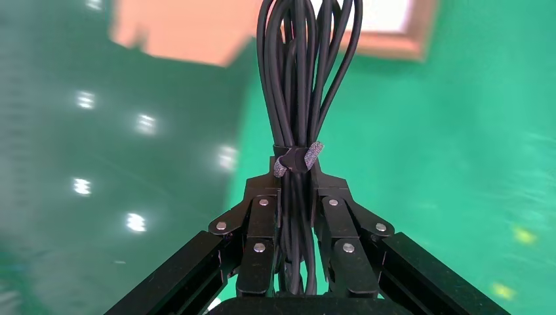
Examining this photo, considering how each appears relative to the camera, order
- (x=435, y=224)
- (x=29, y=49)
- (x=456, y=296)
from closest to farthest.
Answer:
(x=456, y=296) < (x=435, y=224) < (x=29, y=49)

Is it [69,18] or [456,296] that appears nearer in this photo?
[456,296]

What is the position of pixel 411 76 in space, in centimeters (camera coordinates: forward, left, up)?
(30.6, -14.3, 9.1)

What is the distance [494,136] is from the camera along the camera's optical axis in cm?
27.6

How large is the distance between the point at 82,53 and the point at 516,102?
70.7 centimetres

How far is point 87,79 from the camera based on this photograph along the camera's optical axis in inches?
22.71

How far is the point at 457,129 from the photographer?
29.1 cm

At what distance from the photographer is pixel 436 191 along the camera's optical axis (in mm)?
310

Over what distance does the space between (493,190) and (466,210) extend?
0.03 metres

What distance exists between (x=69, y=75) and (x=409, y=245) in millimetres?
731

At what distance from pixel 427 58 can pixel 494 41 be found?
0.06m

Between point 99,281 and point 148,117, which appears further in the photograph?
point 99,281

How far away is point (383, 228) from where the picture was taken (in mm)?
107

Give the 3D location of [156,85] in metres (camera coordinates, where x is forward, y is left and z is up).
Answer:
(0.504, 0.217, 0.133)

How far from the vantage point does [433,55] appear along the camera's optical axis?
0.960ft

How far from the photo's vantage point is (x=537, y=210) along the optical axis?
0.27 m

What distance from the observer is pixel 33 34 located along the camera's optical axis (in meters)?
0.64

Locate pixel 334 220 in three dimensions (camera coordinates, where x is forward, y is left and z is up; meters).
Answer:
(0.110, -0.021, -0.023)

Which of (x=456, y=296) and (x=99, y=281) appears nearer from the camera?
(x=456, y=296)

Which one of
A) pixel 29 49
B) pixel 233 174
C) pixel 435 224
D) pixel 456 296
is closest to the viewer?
pixel 456 296

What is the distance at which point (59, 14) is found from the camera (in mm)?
579

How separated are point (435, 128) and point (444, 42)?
8.7 cm

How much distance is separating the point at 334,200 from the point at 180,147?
432 mm
